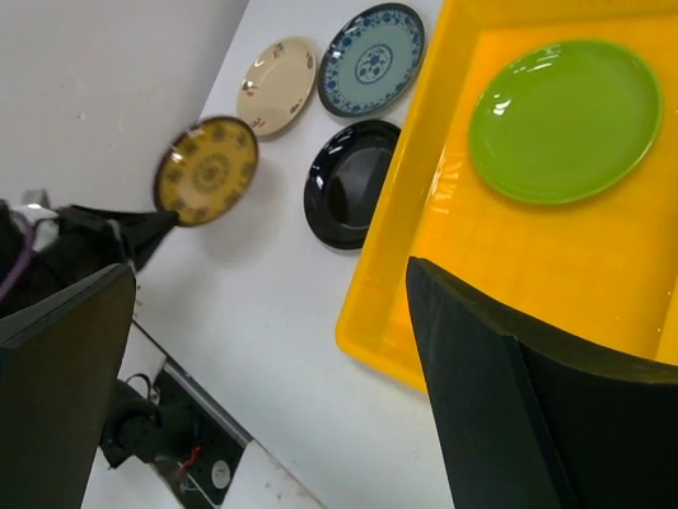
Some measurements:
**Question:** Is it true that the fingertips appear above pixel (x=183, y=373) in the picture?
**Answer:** yes

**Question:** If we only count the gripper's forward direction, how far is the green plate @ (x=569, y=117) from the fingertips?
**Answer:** 25.0 cm

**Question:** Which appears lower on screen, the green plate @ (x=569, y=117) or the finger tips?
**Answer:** the finger tips

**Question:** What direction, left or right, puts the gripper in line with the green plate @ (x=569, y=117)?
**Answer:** right

